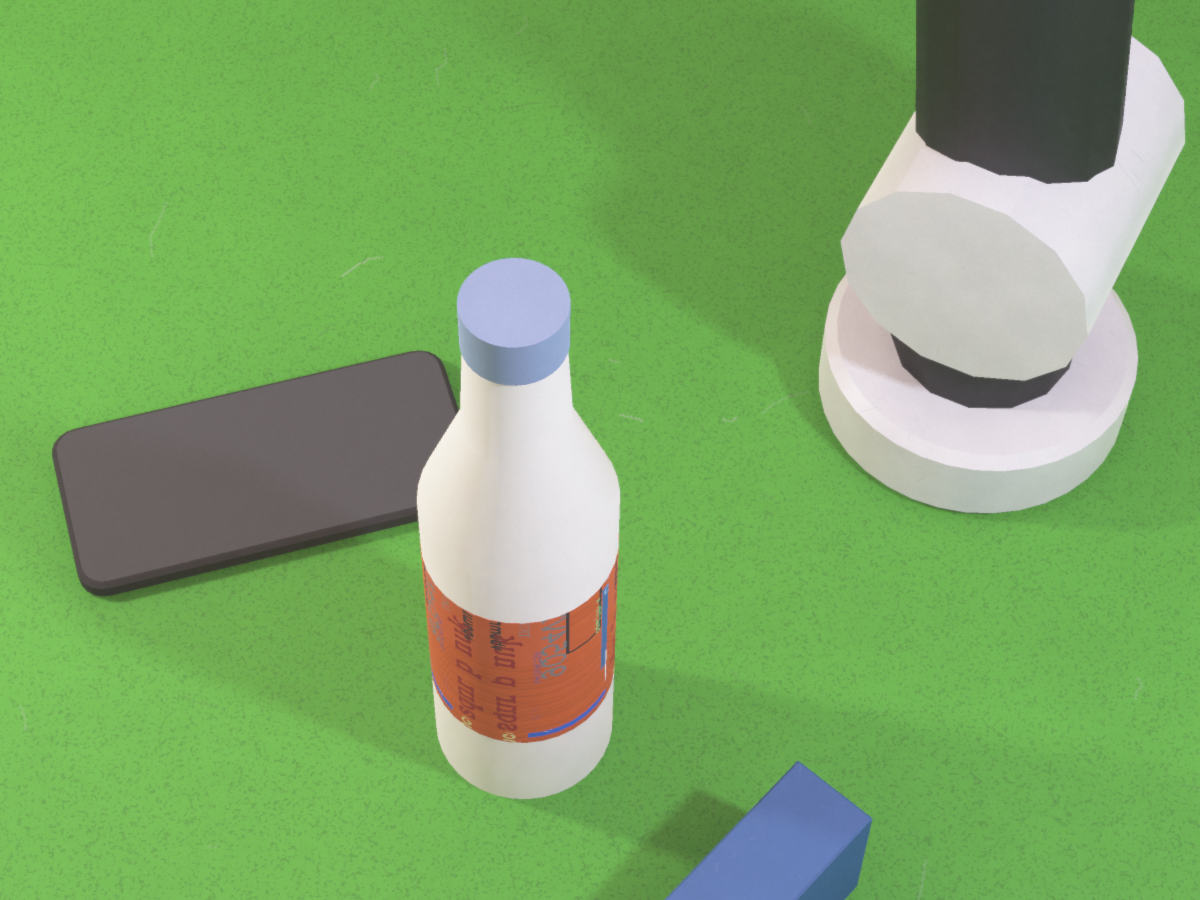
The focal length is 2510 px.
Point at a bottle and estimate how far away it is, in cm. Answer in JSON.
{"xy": [519, 548], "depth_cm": 71.7}
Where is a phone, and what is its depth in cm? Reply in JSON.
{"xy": [251, 472], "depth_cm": 90.1}
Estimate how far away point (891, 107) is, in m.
1.016
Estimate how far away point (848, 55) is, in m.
1.031
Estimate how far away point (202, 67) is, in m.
1.023
